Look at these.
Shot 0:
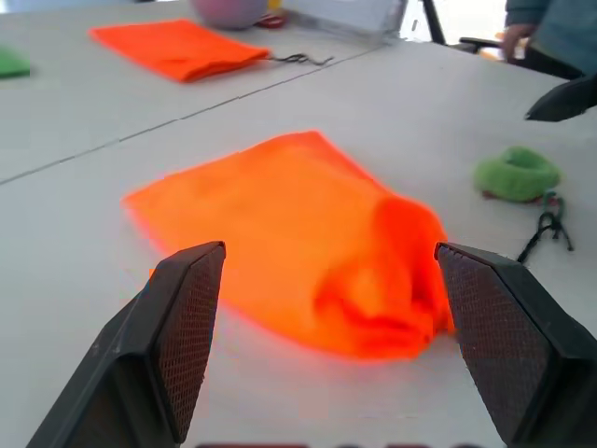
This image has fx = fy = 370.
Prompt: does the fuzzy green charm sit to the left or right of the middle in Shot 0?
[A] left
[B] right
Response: B

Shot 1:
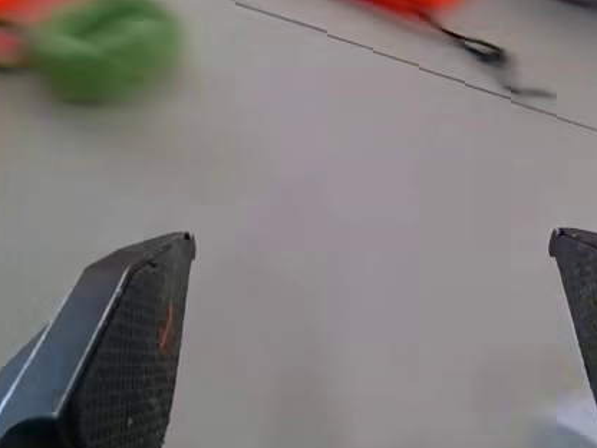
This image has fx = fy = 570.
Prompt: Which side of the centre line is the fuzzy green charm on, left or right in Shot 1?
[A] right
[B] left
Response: B

